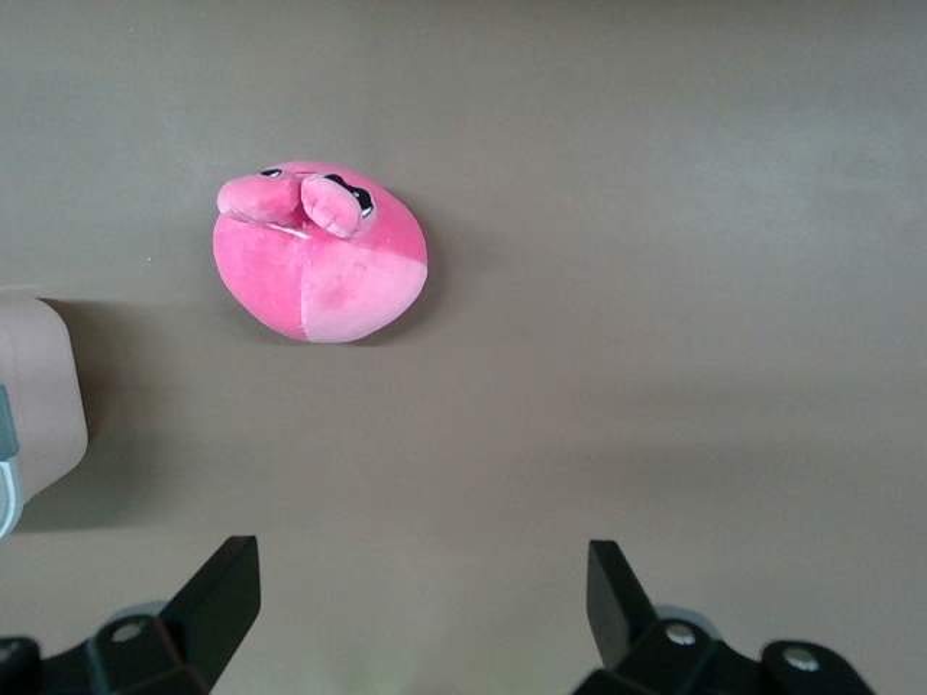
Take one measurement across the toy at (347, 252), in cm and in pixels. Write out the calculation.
Real size ≈ 18.0 cm
Endpoints: (215, 252), (425, 252)
Apparent size = 425 − 215 = 210 px
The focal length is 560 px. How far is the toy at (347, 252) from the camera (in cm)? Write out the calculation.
Distance = focal length × real size ÷ apparent size = 560 × 18.0 ÷ 210 = 48.0 cm
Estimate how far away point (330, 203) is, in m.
0.394
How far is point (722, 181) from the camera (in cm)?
56.8
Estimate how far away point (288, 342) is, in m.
0.594
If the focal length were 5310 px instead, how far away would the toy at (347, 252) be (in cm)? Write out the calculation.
Distance = focal length × real size ÷ apparent size = 5310 × 18.0 ÷ 210 = 455.1 cm
